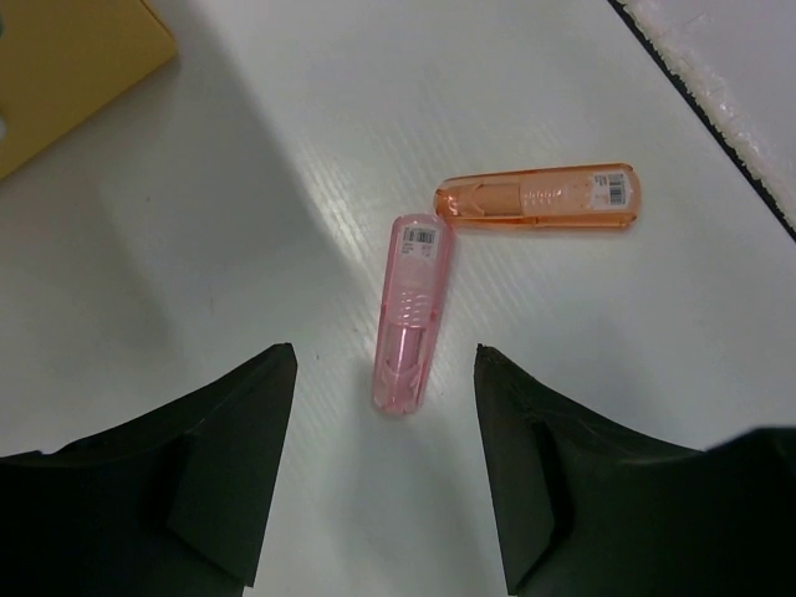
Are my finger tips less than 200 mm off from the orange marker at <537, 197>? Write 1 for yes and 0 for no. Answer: 1
